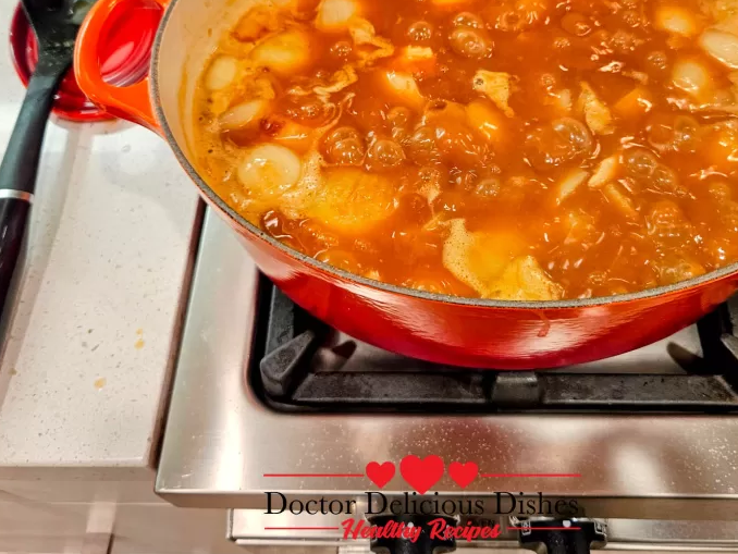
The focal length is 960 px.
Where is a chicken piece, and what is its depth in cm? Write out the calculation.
Position in the image: (479, 254)
Edges: (441, 253), (521, 251)
Size in the image = √((521 - 441)² + (253 - 251)²) = 80 px
Physical size ≈ 3.9 cm
Depth = focal length × physical size / size in the image = 960 × 3.9 / 80 = 46.8 cm
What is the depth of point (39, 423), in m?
0.457
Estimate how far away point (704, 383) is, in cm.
45.1
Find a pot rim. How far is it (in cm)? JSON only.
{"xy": [527, 306], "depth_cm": 36.8}
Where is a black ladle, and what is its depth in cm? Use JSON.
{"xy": [54, 22], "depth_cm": 56.9}
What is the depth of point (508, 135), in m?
0.503
